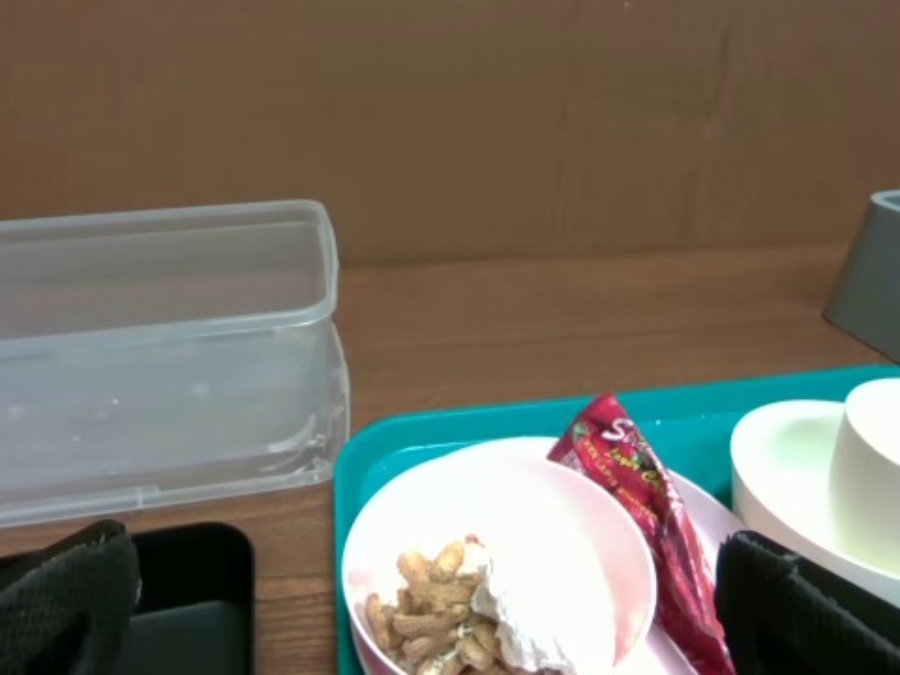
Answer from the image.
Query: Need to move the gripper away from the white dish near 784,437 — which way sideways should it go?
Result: Left
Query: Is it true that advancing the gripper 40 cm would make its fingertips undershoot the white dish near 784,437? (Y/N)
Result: N
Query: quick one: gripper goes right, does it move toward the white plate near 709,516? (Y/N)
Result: Y
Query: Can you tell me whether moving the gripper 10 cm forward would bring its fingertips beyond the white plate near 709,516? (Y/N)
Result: N
